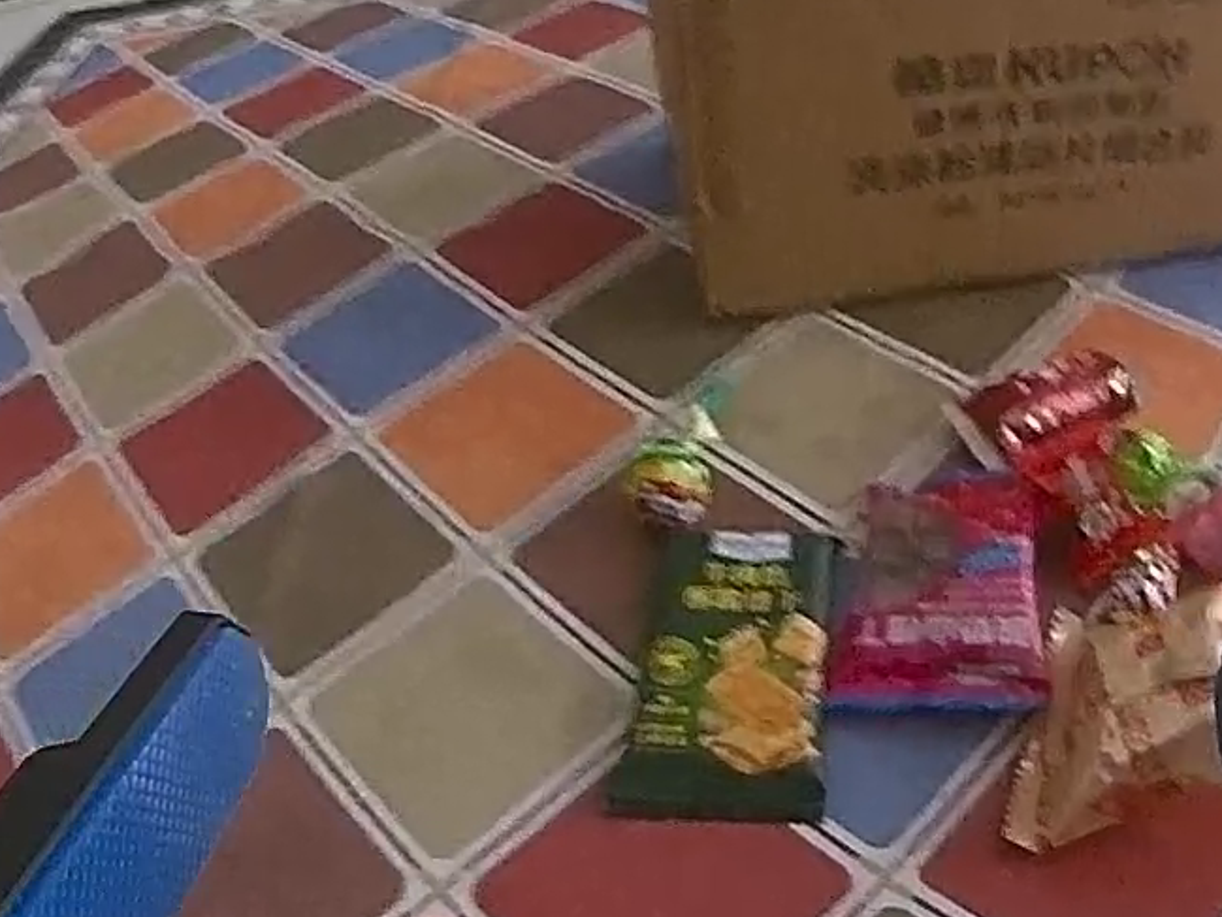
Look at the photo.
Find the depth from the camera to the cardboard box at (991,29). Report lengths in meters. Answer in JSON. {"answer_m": 0.347}
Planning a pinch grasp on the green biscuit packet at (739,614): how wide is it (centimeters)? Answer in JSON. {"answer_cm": 4.6}
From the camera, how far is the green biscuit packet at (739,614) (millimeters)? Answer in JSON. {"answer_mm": 294}
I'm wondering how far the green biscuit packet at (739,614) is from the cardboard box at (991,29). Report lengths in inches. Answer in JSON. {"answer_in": 7.5}
